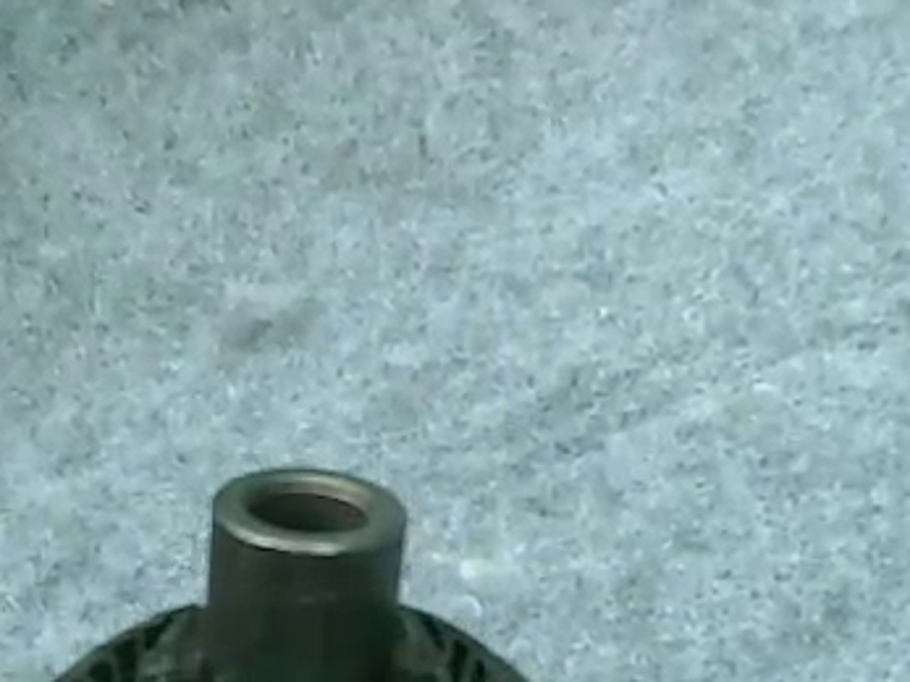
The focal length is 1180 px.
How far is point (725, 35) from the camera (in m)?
0.20
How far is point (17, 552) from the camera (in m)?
0.20
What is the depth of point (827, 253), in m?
0.19
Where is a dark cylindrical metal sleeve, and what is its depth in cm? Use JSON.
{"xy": [305, 544], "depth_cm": 10.7}
